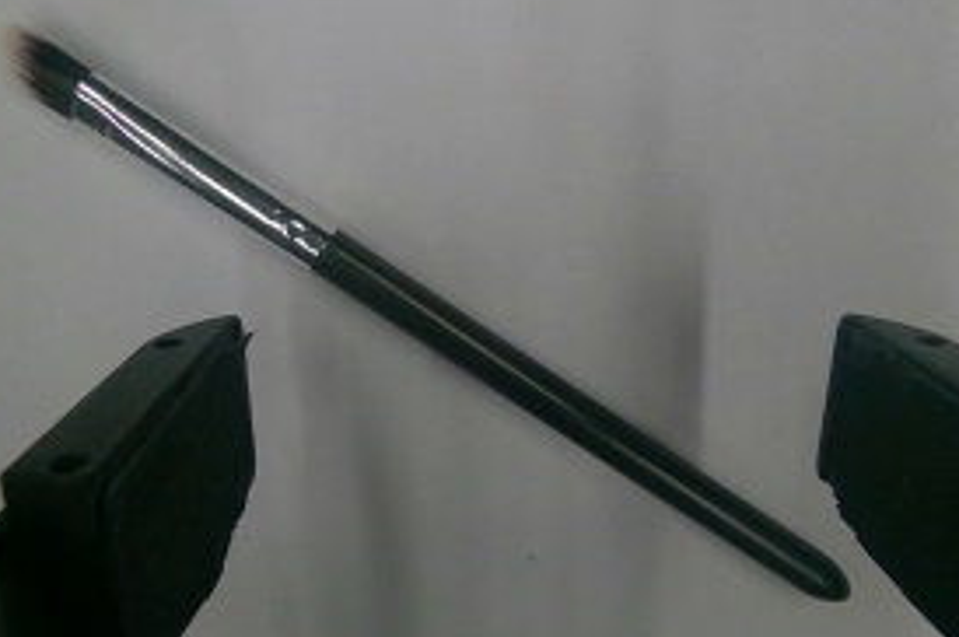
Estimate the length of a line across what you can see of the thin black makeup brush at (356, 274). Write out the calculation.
Real size ≈ 15.9 cm
Edges: (10, 49), (846, 593)
Apparent size = √((846 - 10)² + (593 - 49)²) = 997 px
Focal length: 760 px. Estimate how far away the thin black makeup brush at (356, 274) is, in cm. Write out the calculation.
Depth = focal length × real size / apparent size = 760 × 15.9 / 997 = 12.1 cm
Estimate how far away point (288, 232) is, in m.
0.12
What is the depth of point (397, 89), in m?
0.11
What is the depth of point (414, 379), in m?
0.12
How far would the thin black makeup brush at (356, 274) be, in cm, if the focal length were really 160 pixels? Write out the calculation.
Depth = focal length × real size / apparent size = 160 × 15.9 / 997 = 2.6 cm
